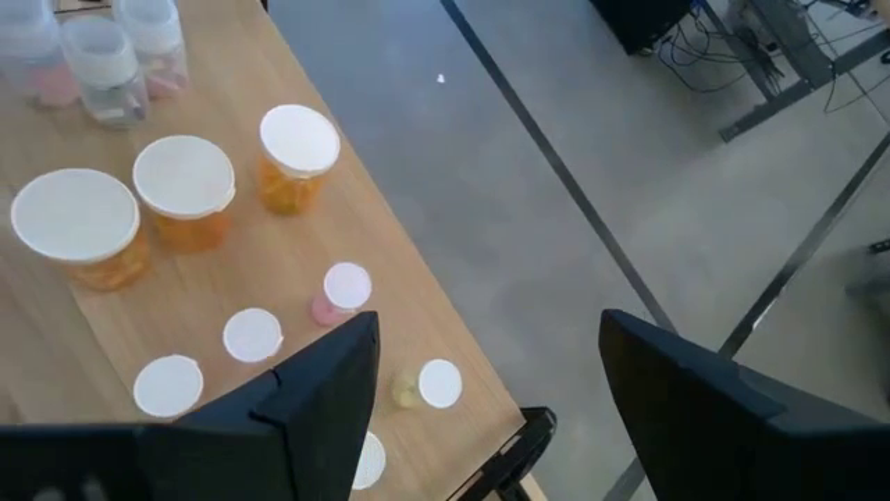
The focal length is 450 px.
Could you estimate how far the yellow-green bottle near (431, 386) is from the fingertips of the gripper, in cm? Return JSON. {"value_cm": 15.3}
